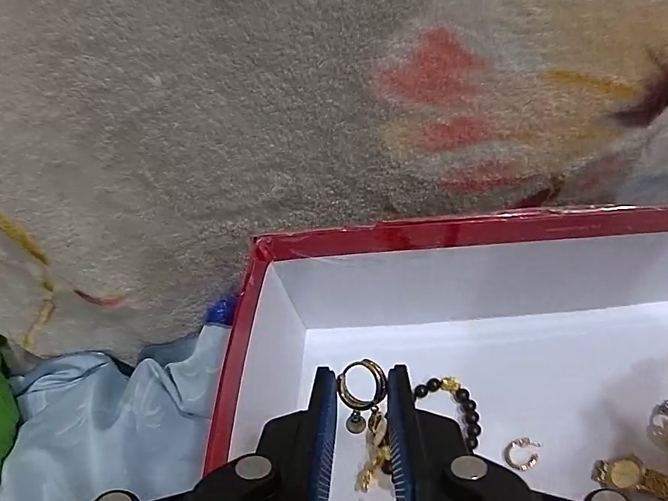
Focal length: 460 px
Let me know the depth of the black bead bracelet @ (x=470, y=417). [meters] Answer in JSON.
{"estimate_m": 0.234}
